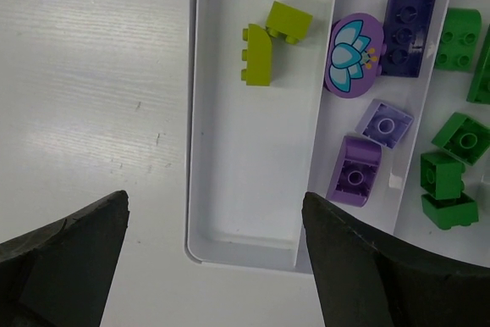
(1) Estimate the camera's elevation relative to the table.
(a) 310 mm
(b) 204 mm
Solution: a
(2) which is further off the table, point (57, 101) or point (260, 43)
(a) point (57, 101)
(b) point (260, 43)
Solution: b
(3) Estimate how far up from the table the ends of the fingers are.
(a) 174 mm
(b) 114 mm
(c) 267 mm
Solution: a
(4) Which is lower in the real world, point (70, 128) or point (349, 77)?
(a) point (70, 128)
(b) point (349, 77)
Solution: a
